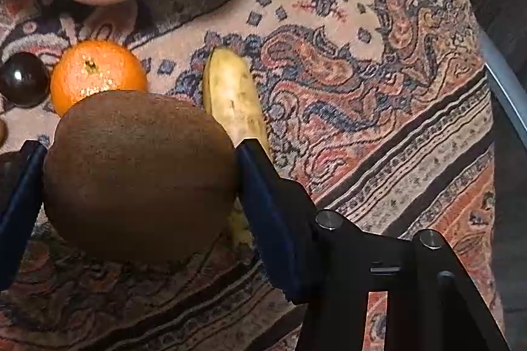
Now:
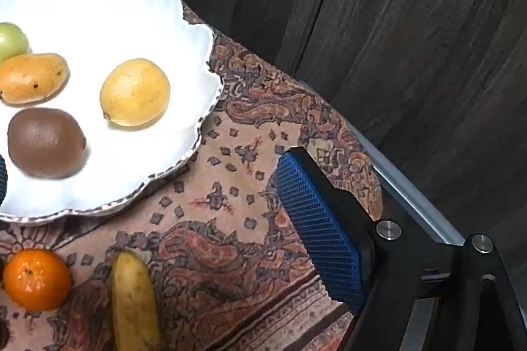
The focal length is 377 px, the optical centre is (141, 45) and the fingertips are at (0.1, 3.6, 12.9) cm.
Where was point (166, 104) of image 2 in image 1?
out of view
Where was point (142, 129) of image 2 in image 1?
out of view
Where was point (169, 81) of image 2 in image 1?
out of view
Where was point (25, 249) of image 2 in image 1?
[85, 43]
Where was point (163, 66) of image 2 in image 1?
out of view
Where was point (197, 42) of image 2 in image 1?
out of view
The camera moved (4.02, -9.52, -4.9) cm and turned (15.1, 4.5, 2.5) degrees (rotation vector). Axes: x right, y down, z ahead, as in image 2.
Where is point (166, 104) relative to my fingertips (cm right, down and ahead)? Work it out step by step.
In image 1: out of view, so can't triangulate
Depth ≈ 31.1 cm
Right of the camera = (x - centre x) * depth / focal length = (166 - 141) * 31.1 / 377 = 2.1 cm
Down from the camera = (y - centre y) * depth / focal length = (104 - 45) * 31.1 / 377 = 4.9 cm
From the fingertips = (right, down, depth) - fingertips = (2.1, 4.9, 31.1) - (0.1, 3.6, 12.9) = (2.0, 1.3, 18.2) cm
Would closing now pinch that exact spot? no
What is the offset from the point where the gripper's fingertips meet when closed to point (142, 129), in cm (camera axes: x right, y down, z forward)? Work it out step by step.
In image 1: out of view, so can't triangulate
Depth ≈ 32.4 cm
Right of the camera = (x - centre x) * depth / focal length = (142 - 141) * 32.4 / 377 = 0.1 cm
Down from the camera = (y - centre y) * depth / focal length = (129 - 45) * 32.4 / 377 = 7.2 cm
From the fingertips = (right, down, depth) - fingertips = (0.1, 7.2, 32.4) - (0.1, 3.6, 12.9) = (0.0, 3.6, 19.5) cm
Would closing now pinch that exact spot? no
